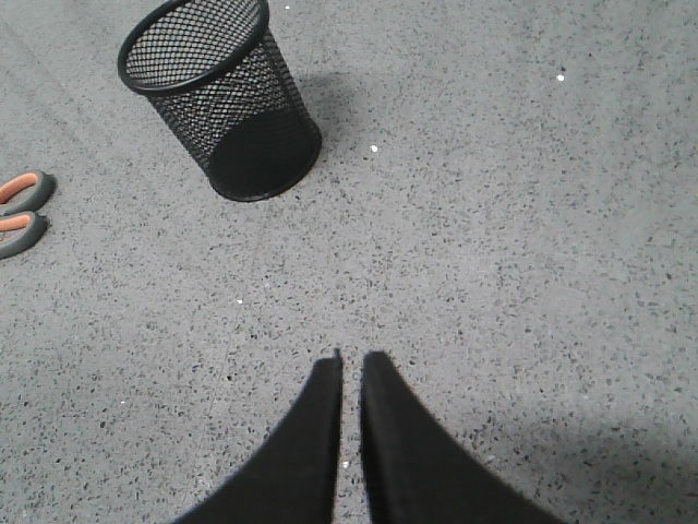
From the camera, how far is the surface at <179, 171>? 382 mm.
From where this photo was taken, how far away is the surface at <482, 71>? 352 mm.
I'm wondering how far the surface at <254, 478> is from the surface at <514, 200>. 248 mm.
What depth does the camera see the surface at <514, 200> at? 290 mm.
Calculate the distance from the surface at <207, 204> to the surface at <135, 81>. 95 mm.
